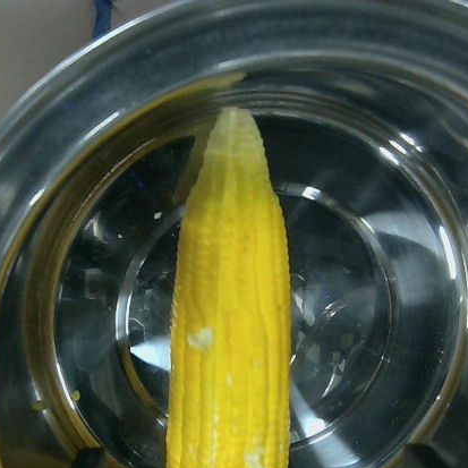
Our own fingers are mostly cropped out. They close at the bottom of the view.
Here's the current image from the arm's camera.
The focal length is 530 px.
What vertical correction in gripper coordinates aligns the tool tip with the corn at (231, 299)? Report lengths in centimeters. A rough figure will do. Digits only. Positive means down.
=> -4
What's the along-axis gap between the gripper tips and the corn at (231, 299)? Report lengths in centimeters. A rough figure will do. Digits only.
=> 4
